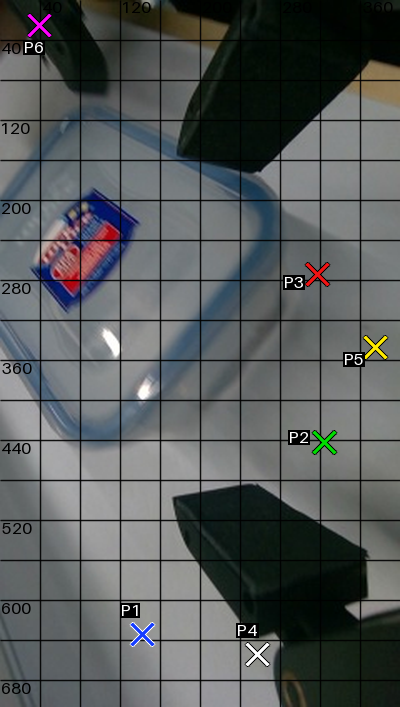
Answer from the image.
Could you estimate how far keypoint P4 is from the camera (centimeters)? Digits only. 11.3
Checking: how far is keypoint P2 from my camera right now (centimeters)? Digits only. 12.0
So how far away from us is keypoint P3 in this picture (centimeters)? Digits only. 13.6
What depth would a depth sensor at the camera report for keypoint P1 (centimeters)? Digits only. 13.0
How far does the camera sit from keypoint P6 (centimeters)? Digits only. 12.7
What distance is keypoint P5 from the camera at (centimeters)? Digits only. 12.1
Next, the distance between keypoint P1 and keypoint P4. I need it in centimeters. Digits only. 4.3
